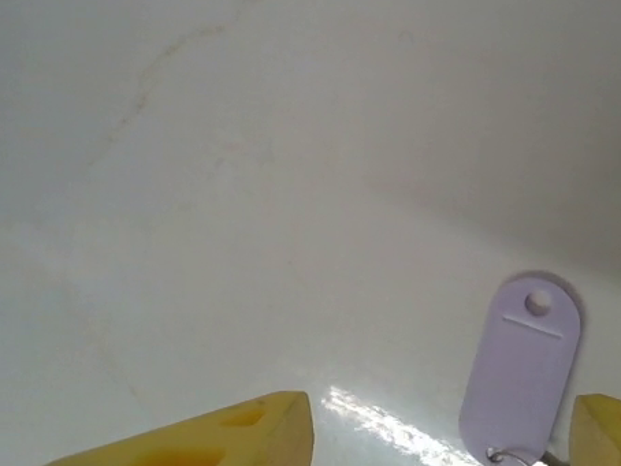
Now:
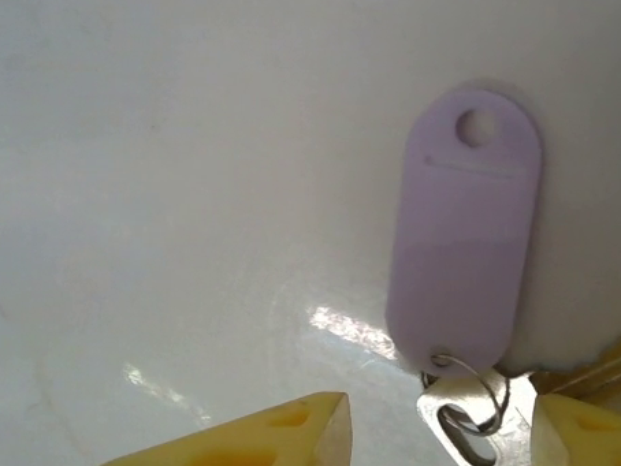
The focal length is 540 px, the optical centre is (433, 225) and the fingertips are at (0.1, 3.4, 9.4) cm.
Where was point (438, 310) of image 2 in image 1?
[501, 420]
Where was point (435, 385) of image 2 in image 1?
out of view
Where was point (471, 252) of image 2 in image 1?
[528, 380]
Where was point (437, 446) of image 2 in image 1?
out of view
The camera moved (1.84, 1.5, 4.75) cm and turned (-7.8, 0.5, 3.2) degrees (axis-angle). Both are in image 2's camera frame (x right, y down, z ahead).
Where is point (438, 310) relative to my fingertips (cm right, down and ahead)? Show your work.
Match in image 1: (501, 420)
Lens distortion: small
Without the rotation = (501, 420) rotated by (7.8, -0.5, -3.2) degrees = (502, 336)
Disparity in x = 502 - 438 = 64 px
Pixels from centre = 502 - 433 = 69 px
Depth = (focal length * move right - pixels from centre * move ahead) / disparity = (540 * 1.84 - 69 * 4.75) / 64 = (993.6 - 327.75) / 64 = 665.85 / 64 = 10.4 cm
Right of the camera = (x - centre x) * depth / focal length = (438 - 433) * 10.4 / 540 = 0.1 cm
Down from the camera = (y - centre y) * depth / focal length = (310 - 225) * 10.4 / 540 = 1.6 cm
From the fingertips = (right, down, depth) - fingertips = (0.1, 1.6, 10.4) - (0.1, 3.4, 9.4) = (0.0, -1.8, 1.0) cm
Between the fingers? no
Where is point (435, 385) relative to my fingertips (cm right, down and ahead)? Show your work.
Match in image 1: out of view, so can't triangulate
Depth ~ 10.1 cm
Right of the camera = (x - centre x) * depth / focal length = (435 - 433) * 10.1 / 540 = 0.0 cm
Down from the camera = (y - centre y) * depth / focal length = (385 - 225) * 10.1 / 540 = 3.0 cm
From the fingertips = (right, down, depth) - fingertips = (0.0, 3.0, 10.1) - (0.1, 3.4, 9.4) = (-0.1, -0.4, 0.7) cm
Between the fingers? maybe
